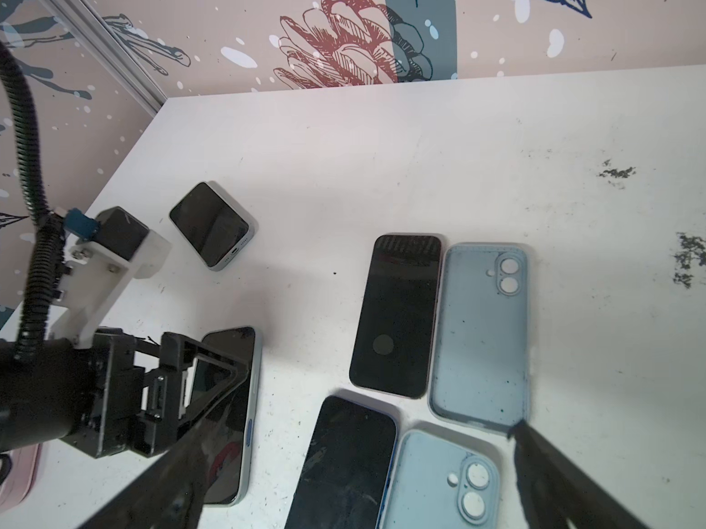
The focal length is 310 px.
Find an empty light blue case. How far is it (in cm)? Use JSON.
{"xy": [443, 490], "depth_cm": 22.8}
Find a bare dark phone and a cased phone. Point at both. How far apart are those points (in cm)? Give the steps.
Bare dark phone: at (343, 471), depth: about 24.7 cm
Cased phone: at (210, 226), depth: about 41.8 cm
Offset in the image plane: about 28.1 cm
Depth offset = 41.8 - 24.7 = 17.1 cm
Distance = sqrt(offset in the image plane^2 + depth offset^2) = sqrt(28.1^2 + 17.1^2) = 32.9 cm
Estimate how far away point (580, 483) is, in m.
0.07
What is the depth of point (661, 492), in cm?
19.6
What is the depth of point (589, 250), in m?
0.27
